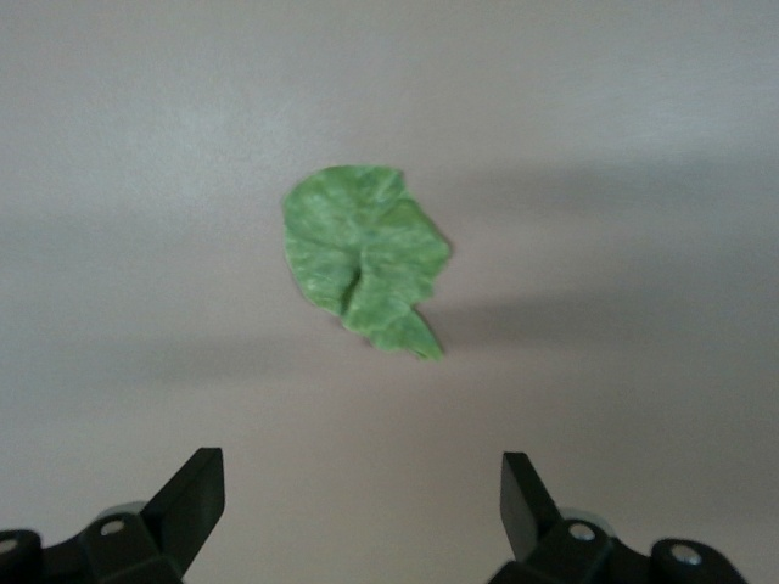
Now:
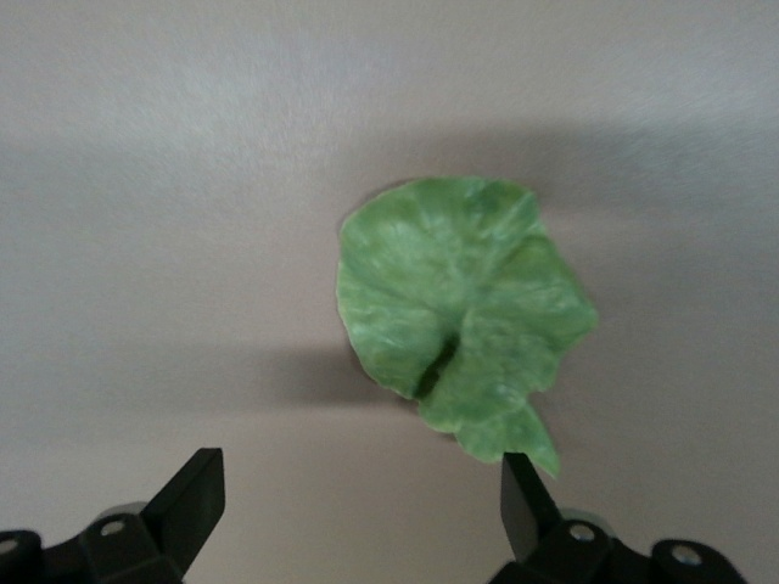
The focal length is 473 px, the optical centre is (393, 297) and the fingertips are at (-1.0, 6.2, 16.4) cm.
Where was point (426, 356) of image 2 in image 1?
[343, 282]
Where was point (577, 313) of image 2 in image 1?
[433, 245]
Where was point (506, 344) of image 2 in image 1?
[392, 270]
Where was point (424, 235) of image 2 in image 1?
[330, 201]
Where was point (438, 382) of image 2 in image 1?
[352, 299]
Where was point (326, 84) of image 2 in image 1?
[266, 114]
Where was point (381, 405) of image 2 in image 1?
[319, 322]
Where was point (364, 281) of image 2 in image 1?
[299, 236]
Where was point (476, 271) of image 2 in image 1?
[365, 222]
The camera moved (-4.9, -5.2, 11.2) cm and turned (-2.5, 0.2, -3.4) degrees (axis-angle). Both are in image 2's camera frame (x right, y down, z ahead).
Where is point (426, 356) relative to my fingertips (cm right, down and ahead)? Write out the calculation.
Match in image 1: (343, 282)
Lens distortion: small
Without the rotation = (343, 282) rotated by (2.5, -0.2, 3.4) degrees = (343, 258)
Parallax in y = 258 - 356 = -98 px
Pixels from centre = 258 - 297 = -39 px
Depth = (focal length · move down - pixels from centre · move ahead) / parallax = (473 · (-5.2) - (-39) · 11.2) / (-98) = (-2459.6 - (-436.8)) / (-98) = -2022.8 / (-98) = 20.6 cm
Right of the camera = (x - centre x) · depth / focal length = (426 - 393) · 20.6 / 473 = 1.4 cm
Down from the camera = (y - centre y) · depth / focal length = (356 - 297) · 20.6 / 473 = 2.6 cm
Offset = (right, down, depth) - fingertips = (1.4, 2.6, 20.6) - (-1.0, 6.2, 16.4) = (2.4, -3.6, 4.2) cm
Is that point where the fingertips would close? no
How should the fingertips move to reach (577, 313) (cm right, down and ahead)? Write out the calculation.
Match in image 1: (433, 245)
Lens distortion: small
Without the rotation = (433, 245) rotated by (2.5, -0.2, 3.4) degrees = (435, 226)
Parallax in x = 435 - 577 = -142 px
Pixels from centre = 435 - 393 = 42 px
Depth = (focal length · move right - pixels from centre · move ahead) / parallax = (473 · (-4.9) - 42 · 11.2) / (-142) = (-2317.7 - 470.4) / (-142) = -2788.1 / (-142) = 19.6 cm
Right of the camera = (x - centre x) · depth / focal length = (577 - 393) · 19.6 / 473 = 7.6 cm
Down from the camera = (y - centre y) · depth / focal length = (313 - 297) · 19.6 / 473 = 0.7 cm
Offset = (right, down, depth) - fingertips = (7.6, 0.7, 19.6) - (-1.0, 6.2, 16.4) = (8.6, -5.5, 3.2) cm
Is that point where the fingertips would close? no
